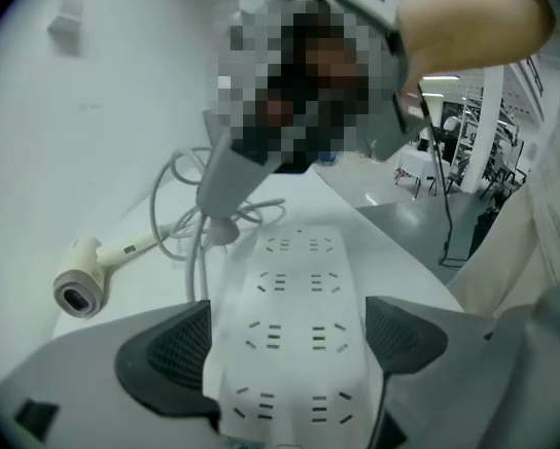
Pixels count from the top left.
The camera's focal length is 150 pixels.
- I want to know how far the surface at [159, 160] is from the camera. In mm, please. Digits only.
= 538
- Depth to the surface at [289, 320], please. In mm, please. Digits only.
= 90
- What distance is the surface at [235, 182] from the camera at (mm)? Digits only.
= 104
- Estimate the distance between the camera and the surface at [331, 289]. In mm, please. Digits only.
= 105
- Estimate the distance between the camera and the surface at [270, 287]. In mm, please. Digits only.
= 113
- Determine whether the surface at [338, 314] is positioned at a distance of less than 57 millimeters from the camera. (Y/N)
= N.
- Estimate the real-world distance between the surface at [270, 287] and the surface at [159, 160]. In mm, please. Digits only.
= 725
